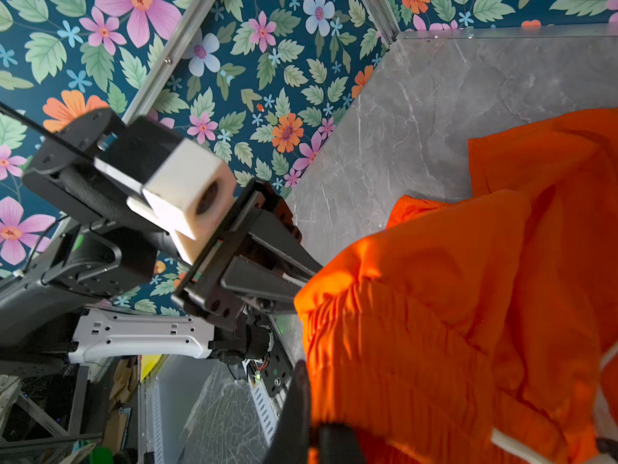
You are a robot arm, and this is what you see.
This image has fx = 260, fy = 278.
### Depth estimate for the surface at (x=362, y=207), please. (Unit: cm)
Approximately 55.2 cm.

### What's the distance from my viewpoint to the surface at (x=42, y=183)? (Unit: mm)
Approximately 168 mm.

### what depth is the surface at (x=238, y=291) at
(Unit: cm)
Approximately 16.6 cm.

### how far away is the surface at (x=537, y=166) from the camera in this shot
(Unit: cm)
Approximately 34.6 cm.

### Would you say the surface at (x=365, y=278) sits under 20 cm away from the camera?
Yes.

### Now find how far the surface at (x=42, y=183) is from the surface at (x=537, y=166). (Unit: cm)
Approximately 51.9 cm.

